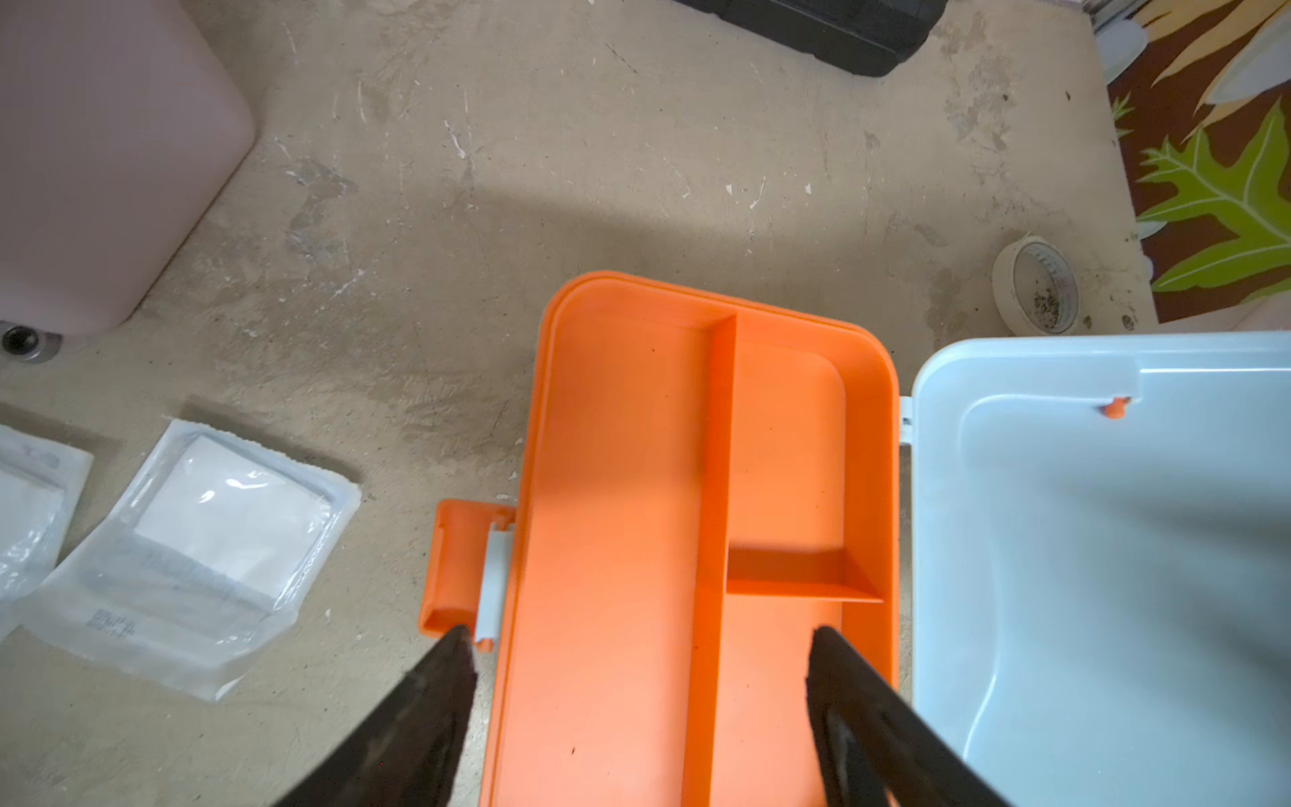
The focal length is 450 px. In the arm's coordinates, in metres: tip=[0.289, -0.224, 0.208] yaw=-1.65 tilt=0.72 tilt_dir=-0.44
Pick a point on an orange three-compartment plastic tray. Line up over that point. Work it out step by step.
Orange three-compartment plastic tray: pixel (629, 454)
Going straight down, the gripper lands at: (579, 581)
Error right in the picture ≈ 0.018 m
Error up in the picture ≈ 0.046 m
Picture right, in the arm's axes = (cos(yaw), sin(yaw)) = (cos(-1.65), sin(-1.65)) = (-0.079, -0.997)
Picture up, in the arm's axes = (-sin(yaw), cos(yaw)) = (0.997, -0.079)
Move = error right * picture right + error up * picture up = 0.018 * (-0.079, -0.997) + 0.046 * (0.997, -0.079) = (0.044, -0.022) m
Target = tip + move = (0.289, -0.224) + (0.044, -0.022) = (0.333, -0.246) m
Distance to move = sqrt(0.044^2 + (-0.022)^2) = 0.049 m
Lined up already (within 0.02 m)? 0.049 >= 0.02, so no
